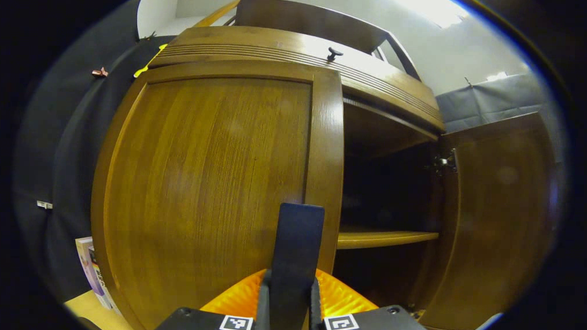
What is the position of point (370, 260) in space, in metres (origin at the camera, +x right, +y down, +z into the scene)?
(0.221, 0.296, 0.420)

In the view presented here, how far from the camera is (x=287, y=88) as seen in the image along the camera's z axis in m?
0.188

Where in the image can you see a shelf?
[380,237]

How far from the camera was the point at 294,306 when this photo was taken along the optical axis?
9.4 centimetres

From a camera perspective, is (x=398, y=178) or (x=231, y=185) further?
(x=398, y=178)

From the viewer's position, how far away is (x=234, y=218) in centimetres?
15.4

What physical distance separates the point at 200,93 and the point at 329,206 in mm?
194

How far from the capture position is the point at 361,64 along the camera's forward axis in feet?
0.887

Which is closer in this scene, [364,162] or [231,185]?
[231,185]

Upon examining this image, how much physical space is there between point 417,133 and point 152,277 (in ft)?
1.590

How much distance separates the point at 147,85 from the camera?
171mm

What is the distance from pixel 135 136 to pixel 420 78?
60.8 centimetres

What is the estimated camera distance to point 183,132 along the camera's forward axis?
16.6cm

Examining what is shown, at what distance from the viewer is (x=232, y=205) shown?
0.157 m

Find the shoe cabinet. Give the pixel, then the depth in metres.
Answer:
[380,145], 0.406 metres

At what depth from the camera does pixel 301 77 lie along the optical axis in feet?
0.620

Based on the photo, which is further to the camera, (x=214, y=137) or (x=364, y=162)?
(x=364, y=162)

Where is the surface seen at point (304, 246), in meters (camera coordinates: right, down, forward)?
(0.008, 0.061, 0.111)

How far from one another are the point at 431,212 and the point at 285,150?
33.7cm
